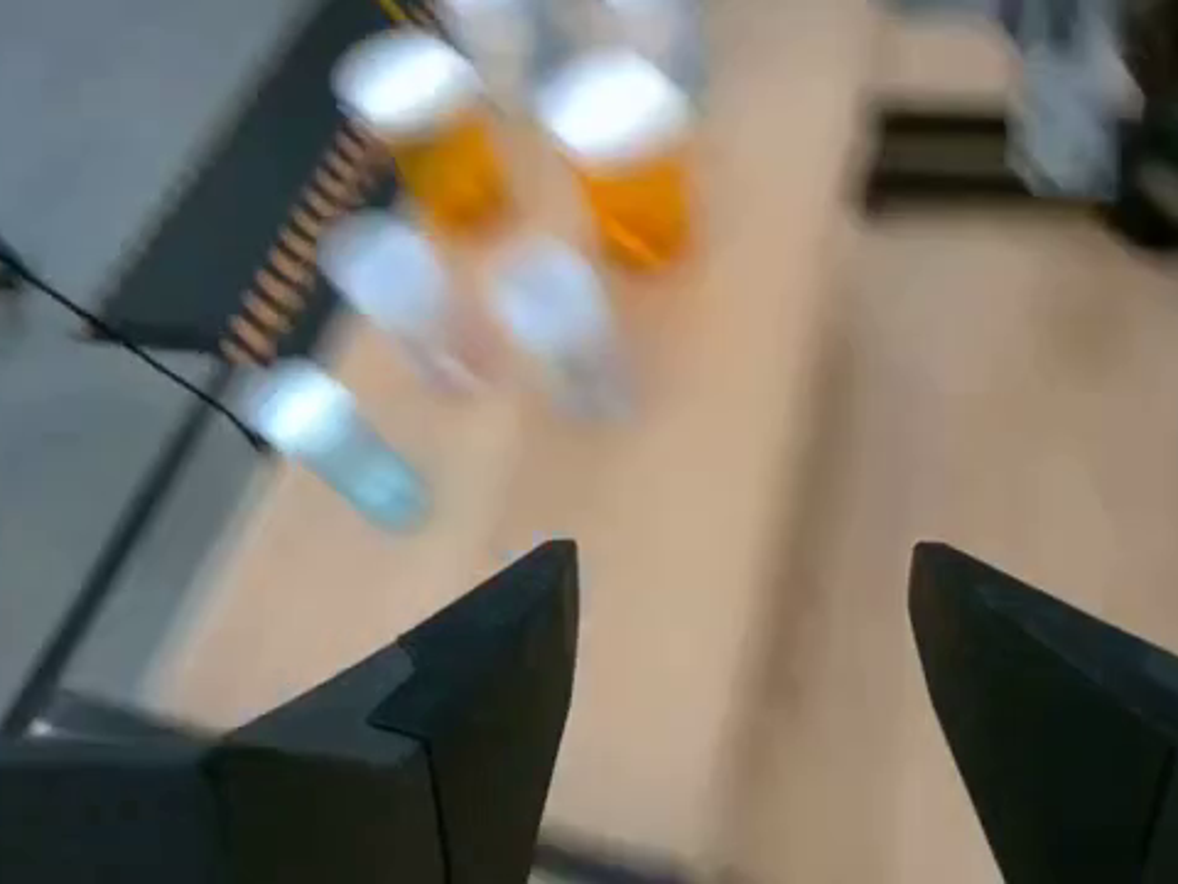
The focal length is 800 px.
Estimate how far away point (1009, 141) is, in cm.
48.5
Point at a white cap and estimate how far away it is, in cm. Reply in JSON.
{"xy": [612, 106], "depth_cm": 26.5}
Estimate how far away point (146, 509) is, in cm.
154.3
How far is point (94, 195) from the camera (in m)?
2.077
